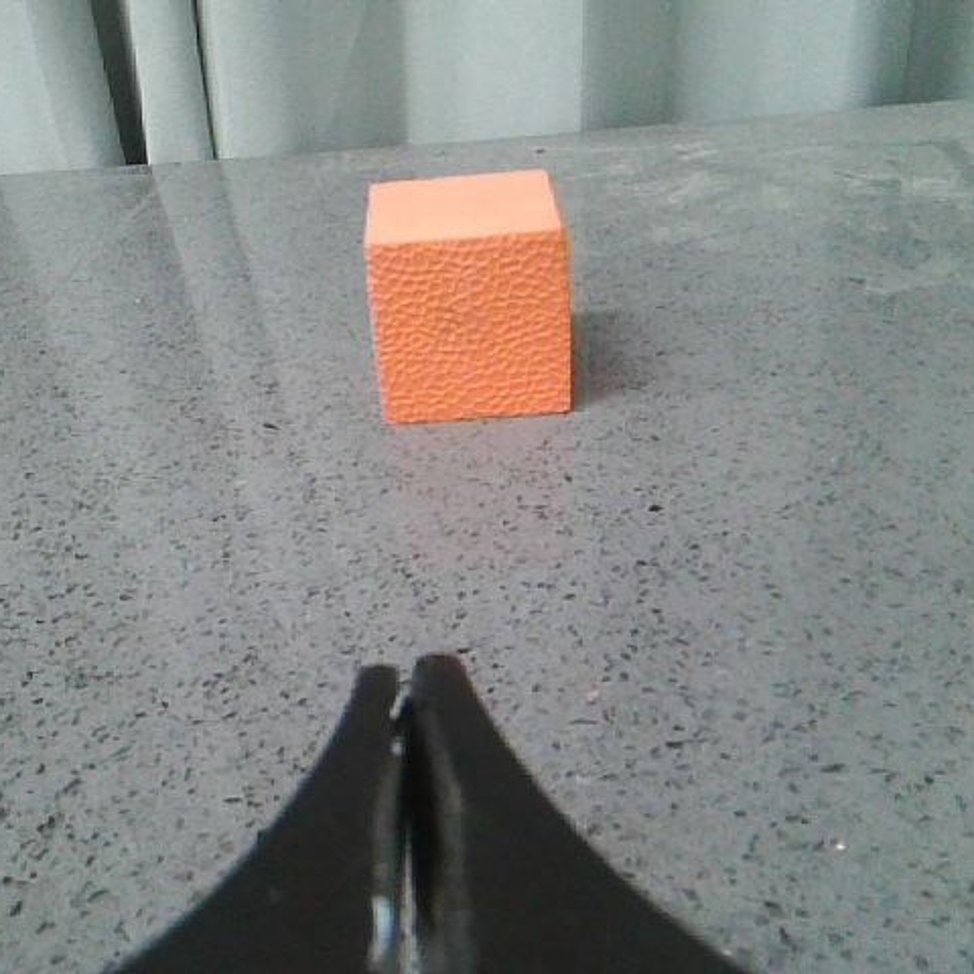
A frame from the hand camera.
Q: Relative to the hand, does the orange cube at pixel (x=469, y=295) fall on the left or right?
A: right
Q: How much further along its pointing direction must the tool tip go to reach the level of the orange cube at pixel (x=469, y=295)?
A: around 19.4 cm
